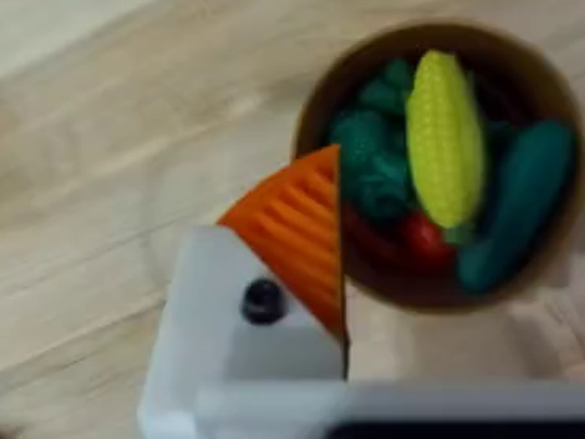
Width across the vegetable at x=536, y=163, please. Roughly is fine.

3cm

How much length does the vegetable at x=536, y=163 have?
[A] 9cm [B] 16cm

[A]

